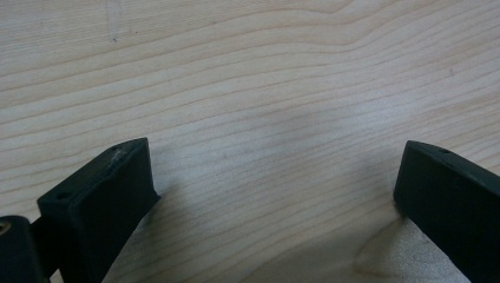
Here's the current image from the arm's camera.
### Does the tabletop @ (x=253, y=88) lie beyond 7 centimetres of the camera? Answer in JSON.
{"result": true}

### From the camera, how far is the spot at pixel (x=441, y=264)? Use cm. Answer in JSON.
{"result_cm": 9}

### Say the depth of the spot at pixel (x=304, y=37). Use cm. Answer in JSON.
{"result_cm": 14}

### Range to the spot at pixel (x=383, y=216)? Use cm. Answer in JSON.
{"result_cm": 10}

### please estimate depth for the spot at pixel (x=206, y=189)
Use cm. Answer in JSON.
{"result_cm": 10}

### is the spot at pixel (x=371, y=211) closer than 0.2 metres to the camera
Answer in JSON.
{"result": true}

